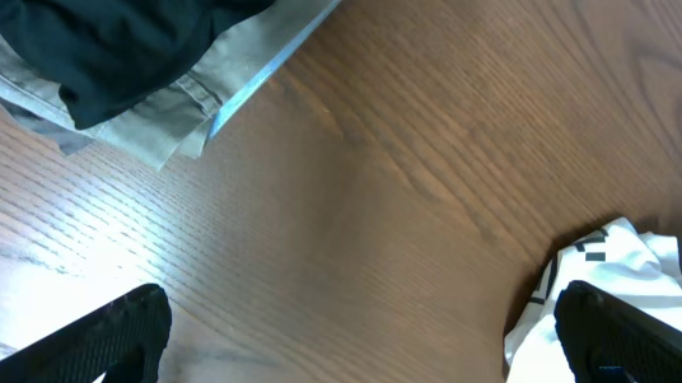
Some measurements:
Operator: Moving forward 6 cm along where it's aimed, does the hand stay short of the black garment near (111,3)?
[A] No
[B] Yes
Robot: B
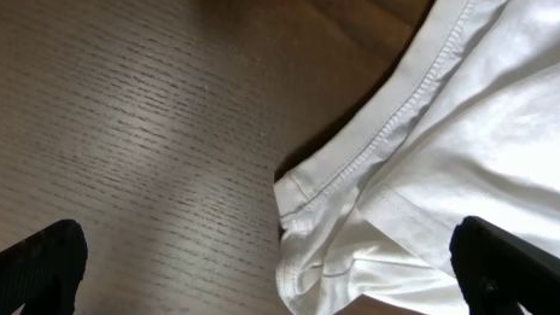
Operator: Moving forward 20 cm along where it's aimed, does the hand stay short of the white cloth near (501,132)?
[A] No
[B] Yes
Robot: A
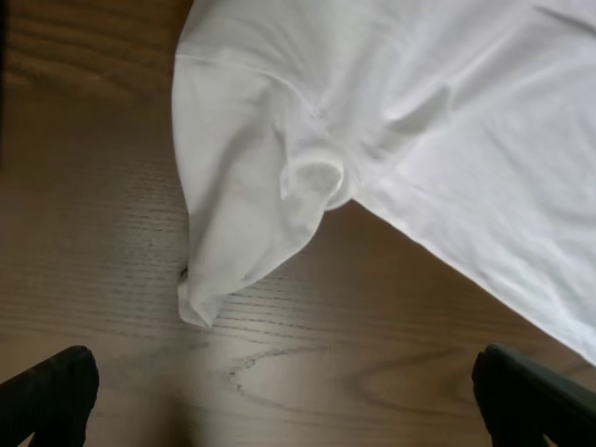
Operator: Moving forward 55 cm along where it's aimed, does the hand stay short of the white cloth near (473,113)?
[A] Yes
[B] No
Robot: B
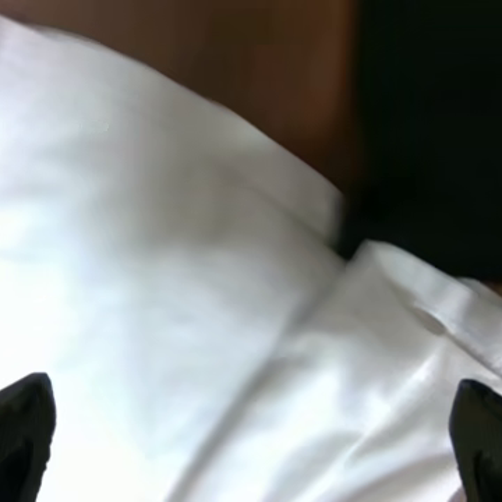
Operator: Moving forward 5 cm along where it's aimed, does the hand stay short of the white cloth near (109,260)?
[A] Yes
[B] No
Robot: A
